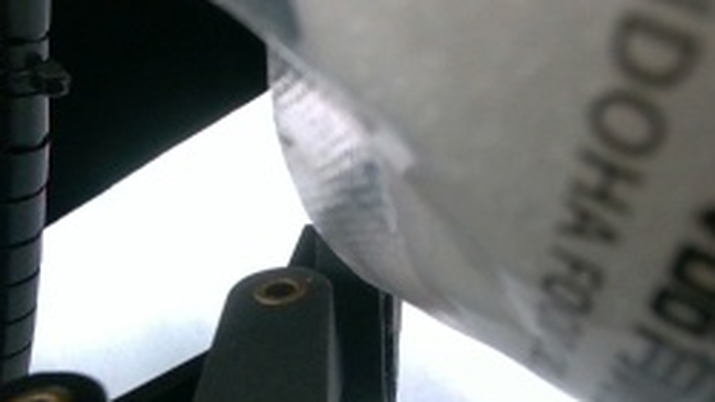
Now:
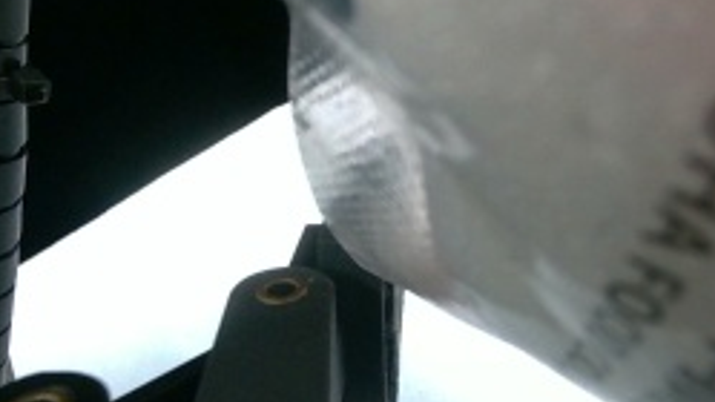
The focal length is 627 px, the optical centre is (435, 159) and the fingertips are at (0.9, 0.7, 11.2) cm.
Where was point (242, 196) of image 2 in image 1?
[244, 175]
